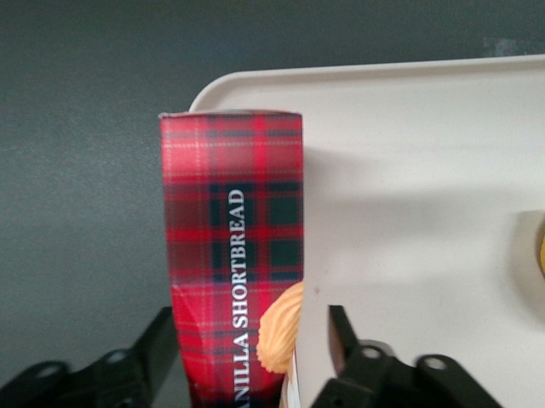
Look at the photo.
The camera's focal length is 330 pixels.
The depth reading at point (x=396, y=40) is 20 cm.
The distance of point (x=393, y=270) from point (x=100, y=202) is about 18 cm.
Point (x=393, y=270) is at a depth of 21 cm.
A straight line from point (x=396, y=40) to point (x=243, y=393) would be 20 cm long.
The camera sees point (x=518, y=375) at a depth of 22 cm.
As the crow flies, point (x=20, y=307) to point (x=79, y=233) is 6 cm.
